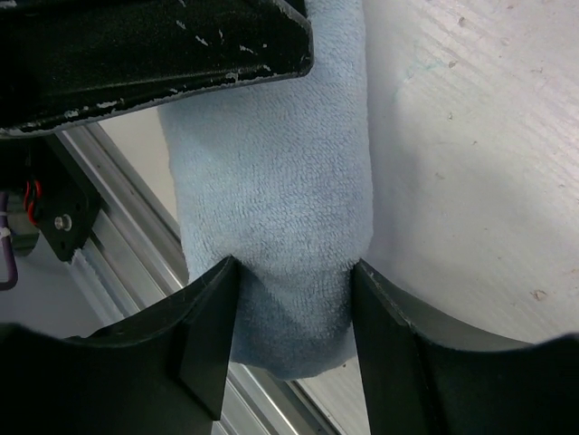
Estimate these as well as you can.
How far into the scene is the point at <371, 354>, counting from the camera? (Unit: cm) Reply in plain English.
The estimated depth of the point at <371, 354> from the camera is 10.3 cm.
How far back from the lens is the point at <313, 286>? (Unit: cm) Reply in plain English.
The z-distance from the camera to the point at <313, 286> is 12.8 cm.
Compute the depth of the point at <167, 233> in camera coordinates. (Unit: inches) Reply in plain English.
The distance from the camera to the point at <167, 233> is 9.2 in.
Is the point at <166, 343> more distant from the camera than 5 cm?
Yes.
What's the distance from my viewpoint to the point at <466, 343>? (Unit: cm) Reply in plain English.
From the lens, the point at <466, 343> is about 6.2 cm away.
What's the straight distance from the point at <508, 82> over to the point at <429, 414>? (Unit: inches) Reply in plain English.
A straight line from the point at <508, 82> to the point at <429, 414> would be 4.8 in long.
